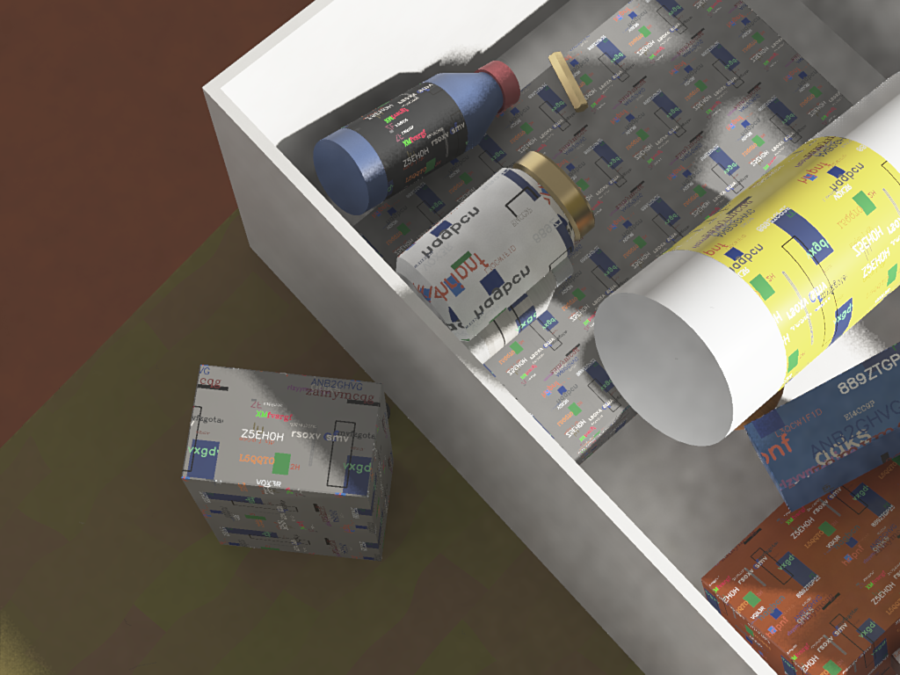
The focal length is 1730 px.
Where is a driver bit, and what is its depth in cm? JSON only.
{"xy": [568, 82], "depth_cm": 108.1}
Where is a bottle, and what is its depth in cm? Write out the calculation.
Position in the image: (411, 135)
Opposite edges: (398, 96), (439, 166)
Size in pixels = sqrt((439 - 398)**2 + (166 - 96)**2) = 81 px
Actual size ~ 4.8 cm
Depth = focal length * actual size / size in pixels = 1730 * 4.8 / 81 = 102.5 cm
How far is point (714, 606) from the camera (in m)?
0.997
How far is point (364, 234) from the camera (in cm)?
105.5
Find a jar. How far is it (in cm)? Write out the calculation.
Position in the image: (497, 243)
Opposite edges: (463, 202), (534, 284)
Size in pixels = sqrt((534 - 463)**2 + (284 - 202)**2) = 108 px
Actual size ~ 6.0 cm
Depth = focal length * actual size / size in pixels = 1730 * 6.0 / 108 = 96.1 cm
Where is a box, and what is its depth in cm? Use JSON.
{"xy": [290, 461], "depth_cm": 90.6}
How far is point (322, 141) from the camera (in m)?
1.003
